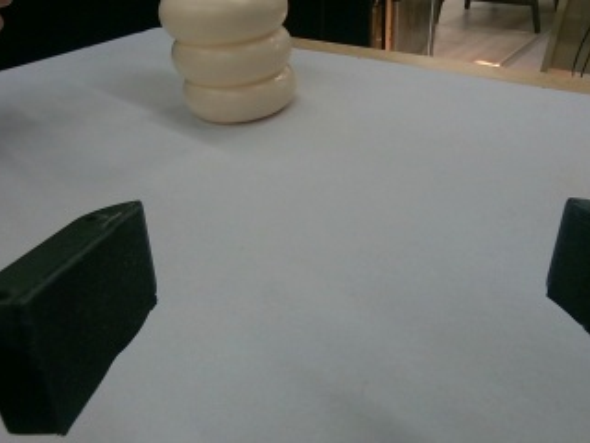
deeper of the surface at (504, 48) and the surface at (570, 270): the surface at (504, 48)
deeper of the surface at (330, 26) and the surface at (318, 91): the surface at (330, 26)
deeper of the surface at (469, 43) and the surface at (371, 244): the surface at (469, 43)
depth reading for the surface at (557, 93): 34 centimetres
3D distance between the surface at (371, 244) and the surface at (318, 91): 23 centimetres
